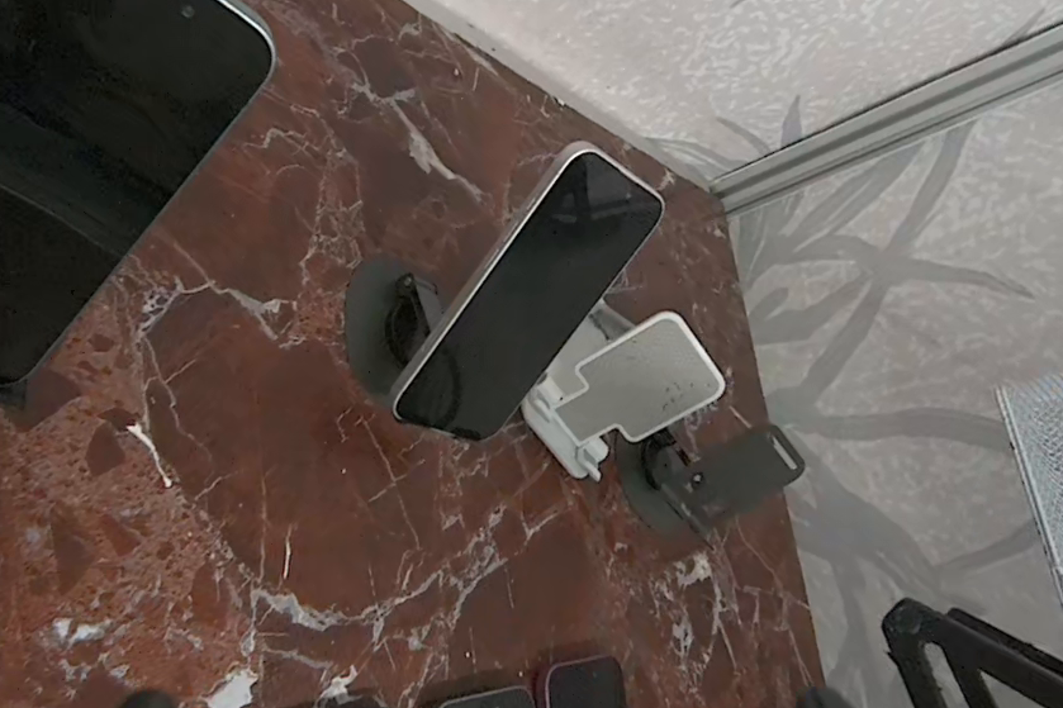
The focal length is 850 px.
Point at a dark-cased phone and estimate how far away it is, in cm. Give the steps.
Position in the image: (588, 221)
Edge pixels: (434, 427), (624, 168)
Apparent size = √((624 − 434)² + (427 − 168)²) = 321 px
Physical size ≈ 14.5 cm
Depth = focal length × physical size ÷ apparent size = 850 × 14.5 ÷ 321 = 38.4 cm
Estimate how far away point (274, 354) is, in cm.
38.9
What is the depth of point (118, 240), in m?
0.257
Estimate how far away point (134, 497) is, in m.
0.320
